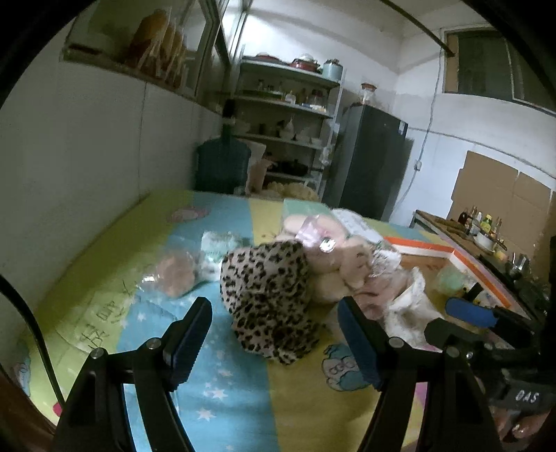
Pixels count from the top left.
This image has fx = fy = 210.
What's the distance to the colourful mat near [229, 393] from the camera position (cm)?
That's 12.3 cm.
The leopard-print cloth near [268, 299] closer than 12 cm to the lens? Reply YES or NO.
NO
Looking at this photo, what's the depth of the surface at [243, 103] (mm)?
Somewhere near 1776 mm.
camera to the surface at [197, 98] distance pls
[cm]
About 96.4 cm.
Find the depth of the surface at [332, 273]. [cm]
21.1 cm.
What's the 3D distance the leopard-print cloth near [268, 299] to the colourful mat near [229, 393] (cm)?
It's about 8.3 cm.
